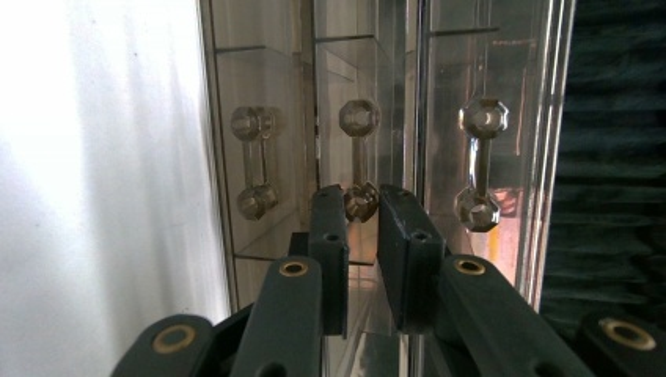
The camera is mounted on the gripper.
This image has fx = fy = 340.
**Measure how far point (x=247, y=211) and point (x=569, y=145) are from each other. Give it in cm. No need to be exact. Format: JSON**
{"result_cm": 148}

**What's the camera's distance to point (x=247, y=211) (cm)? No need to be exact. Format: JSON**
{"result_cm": 11}

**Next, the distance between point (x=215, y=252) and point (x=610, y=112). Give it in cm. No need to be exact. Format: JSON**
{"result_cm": 151}

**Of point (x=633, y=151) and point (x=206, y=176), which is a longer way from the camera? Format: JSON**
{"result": "point (x=633, y=151)"}

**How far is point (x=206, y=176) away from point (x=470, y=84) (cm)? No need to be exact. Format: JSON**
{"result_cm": 9}

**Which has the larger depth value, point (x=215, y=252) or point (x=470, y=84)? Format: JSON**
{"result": "point (x=215, y=252)"}

